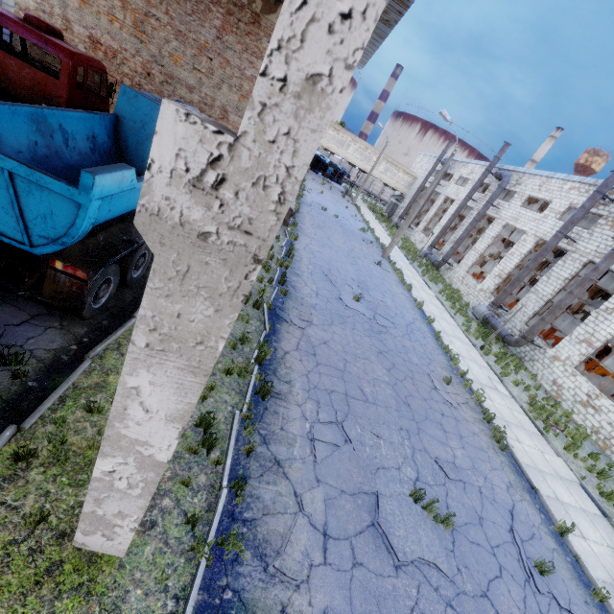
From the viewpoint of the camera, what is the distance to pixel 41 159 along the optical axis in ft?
21.1

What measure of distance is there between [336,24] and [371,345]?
35.3 ft

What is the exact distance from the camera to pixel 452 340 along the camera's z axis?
16.6 m

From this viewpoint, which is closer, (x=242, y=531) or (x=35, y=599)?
(x=35, y=599)

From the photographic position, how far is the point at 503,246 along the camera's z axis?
50812 mm

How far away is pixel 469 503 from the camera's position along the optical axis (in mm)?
7348

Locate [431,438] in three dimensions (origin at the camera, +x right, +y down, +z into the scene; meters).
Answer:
(3.50, 3.72, 8.66)

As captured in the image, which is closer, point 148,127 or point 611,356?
point 148,127

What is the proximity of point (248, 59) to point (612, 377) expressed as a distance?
92.4ft

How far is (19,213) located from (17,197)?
0.23 meters

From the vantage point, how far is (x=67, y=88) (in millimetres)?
9625

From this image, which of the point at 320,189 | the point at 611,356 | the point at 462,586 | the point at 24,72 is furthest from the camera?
the point at 320,189

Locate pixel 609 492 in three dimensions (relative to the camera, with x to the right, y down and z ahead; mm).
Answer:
(10345, 6344, 10492)

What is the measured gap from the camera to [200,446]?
16.8ft

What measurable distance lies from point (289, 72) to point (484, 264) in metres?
60.1

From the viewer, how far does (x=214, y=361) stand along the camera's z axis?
225 centimetres

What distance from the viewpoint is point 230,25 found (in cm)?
1179

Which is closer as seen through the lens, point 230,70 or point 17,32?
point 17,32

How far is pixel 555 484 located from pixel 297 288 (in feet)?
35.8

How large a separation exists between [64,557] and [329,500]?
154 inches

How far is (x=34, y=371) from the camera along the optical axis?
5.02 m

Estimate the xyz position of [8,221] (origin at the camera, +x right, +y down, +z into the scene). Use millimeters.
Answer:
(-4430, -1273, 4551)

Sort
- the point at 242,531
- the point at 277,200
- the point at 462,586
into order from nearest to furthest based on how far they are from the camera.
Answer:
the point at 277,200 → the point at 242,531 → the point at 462,586
